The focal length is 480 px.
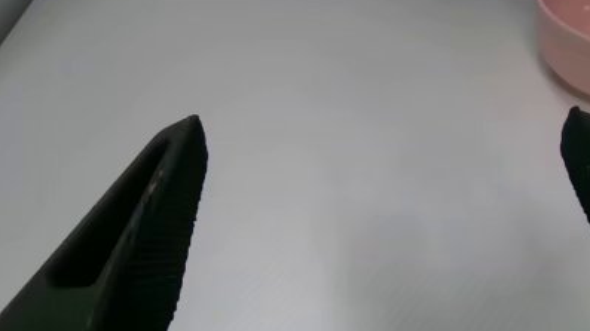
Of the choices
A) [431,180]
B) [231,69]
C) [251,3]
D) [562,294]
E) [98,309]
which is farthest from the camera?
[251,3]

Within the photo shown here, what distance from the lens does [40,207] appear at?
0.365 metres

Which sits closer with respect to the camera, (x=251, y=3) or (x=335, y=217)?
(x=335, y=217)

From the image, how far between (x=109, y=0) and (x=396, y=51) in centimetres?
34.3

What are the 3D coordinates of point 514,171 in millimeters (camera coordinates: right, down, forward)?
(155, 4, 322)

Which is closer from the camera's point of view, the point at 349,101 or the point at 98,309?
the point at 98,309

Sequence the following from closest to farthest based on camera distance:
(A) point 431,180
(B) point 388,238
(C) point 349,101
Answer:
(B) point 388,238
(A) point 431,180
(C) point 349,101

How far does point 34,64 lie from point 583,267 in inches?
19.92

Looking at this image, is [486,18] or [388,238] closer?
[388,238]

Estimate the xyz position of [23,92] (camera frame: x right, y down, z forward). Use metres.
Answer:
(-0.248, -0.068, 0.465)

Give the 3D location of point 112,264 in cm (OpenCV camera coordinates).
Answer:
(-2.8, 1.6, 7.9)

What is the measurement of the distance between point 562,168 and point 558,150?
0.058 feet

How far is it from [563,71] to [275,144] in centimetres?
23.2

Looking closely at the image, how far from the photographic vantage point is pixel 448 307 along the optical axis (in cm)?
26.8

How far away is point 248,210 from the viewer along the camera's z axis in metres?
0.336

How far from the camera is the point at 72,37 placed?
0.519m

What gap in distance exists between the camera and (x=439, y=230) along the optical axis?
0.301 metres

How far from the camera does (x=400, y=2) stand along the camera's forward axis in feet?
1.592

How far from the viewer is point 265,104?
40.6 cm

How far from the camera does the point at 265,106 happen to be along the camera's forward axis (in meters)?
0.406

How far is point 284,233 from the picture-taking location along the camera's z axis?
0.318 m

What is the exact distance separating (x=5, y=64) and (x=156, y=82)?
0.563 ft

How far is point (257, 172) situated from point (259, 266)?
0.077m
